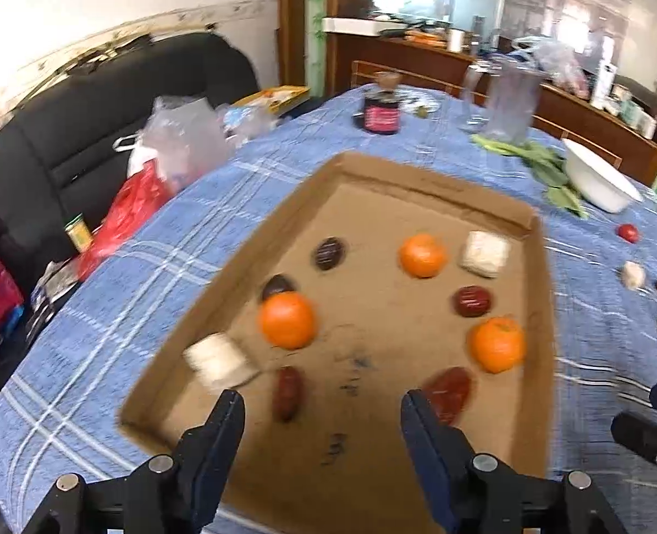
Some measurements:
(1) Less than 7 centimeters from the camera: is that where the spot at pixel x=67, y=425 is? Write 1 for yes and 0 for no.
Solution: 0
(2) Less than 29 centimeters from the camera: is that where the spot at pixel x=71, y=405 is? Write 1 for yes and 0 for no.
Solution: 1
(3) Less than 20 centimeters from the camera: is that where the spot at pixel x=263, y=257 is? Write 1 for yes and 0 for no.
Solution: 0
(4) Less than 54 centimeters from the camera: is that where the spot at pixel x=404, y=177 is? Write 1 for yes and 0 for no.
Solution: 1
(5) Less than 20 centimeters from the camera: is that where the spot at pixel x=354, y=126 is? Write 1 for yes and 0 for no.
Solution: 0
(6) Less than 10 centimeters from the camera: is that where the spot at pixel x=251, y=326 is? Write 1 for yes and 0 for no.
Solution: 0
